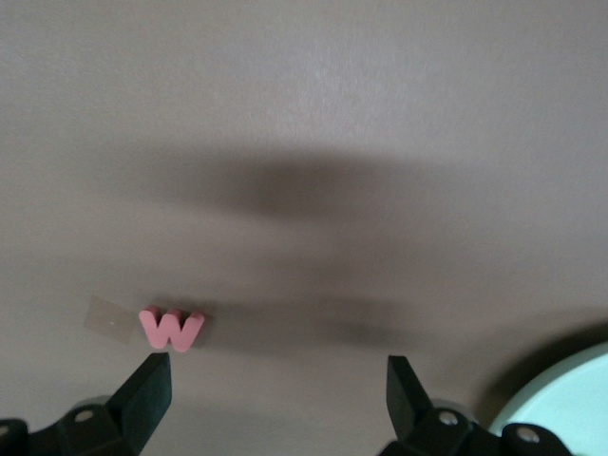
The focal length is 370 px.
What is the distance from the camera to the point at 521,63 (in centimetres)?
17.5

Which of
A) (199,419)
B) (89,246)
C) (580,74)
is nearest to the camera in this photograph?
(580,74)

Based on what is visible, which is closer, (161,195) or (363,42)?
(363,42)

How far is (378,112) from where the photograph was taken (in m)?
0.185

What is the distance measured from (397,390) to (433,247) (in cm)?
9.2

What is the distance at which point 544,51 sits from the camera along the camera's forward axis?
0.173 metres

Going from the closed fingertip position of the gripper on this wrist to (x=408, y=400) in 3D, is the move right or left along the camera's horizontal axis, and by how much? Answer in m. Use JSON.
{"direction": "right", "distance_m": 0.043}

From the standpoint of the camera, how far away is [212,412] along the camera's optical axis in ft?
0.771

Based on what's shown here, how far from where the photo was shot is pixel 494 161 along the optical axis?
0.186 m

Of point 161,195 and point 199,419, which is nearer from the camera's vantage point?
point 161,195

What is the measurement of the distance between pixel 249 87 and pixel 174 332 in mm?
144

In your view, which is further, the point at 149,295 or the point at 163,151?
the point at 149,295

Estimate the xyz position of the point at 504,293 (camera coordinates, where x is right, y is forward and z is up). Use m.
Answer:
(0.110, 0.202, -0.035)

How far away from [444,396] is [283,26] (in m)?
0.224

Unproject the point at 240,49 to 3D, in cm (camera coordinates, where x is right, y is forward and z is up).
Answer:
(-3.3, 18.2, 9.0)

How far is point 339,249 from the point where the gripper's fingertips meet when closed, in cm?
6.9

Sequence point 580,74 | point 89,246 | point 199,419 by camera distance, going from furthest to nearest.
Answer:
1. point 199,419
2. point 89,246
3. point 580,74

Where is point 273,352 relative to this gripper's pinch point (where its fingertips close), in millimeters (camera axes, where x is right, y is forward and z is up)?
(-9, 58, -15)

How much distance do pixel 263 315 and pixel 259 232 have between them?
2.00 inches

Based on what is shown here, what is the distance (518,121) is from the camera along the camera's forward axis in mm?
181

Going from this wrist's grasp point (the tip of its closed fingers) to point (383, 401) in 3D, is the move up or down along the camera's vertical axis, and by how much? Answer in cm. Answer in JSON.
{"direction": "down", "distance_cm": 4.6}

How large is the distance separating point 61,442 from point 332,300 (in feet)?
0.460

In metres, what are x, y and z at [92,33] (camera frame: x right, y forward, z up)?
(-0.109, 0.185, 0.100)

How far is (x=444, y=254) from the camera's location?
19.9cm

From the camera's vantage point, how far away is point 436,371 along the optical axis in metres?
0.216

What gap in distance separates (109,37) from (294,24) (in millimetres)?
94

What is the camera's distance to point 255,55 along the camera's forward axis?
0.599 feet
